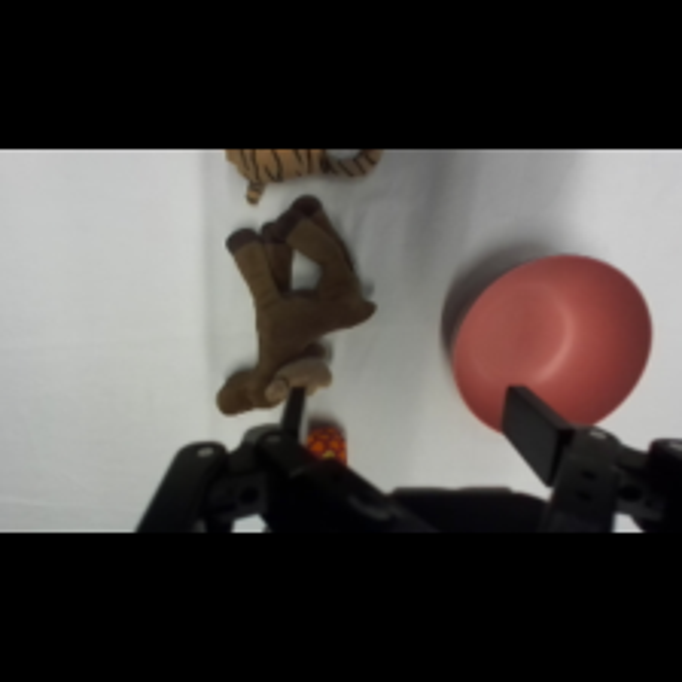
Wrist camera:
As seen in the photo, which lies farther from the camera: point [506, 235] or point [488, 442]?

Looks like point [488, 442].

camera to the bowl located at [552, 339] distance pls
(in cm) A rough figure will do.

About 39 centimeters from the camera.

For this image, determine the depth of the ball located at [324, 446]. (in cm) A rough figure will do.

I'd estimate 41 centimeters.

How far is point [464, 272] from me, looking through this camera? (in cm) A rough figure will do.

Looks like 37 centimeters.

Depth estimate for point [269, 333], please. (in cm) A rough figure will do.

It's 34 centimeters away.

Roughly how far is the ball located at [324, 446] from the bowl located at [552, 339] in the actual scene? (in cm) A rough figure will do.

It's about 27 centimeters.

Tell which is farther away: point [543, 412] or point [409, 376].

Point [409, 376] is more distant.

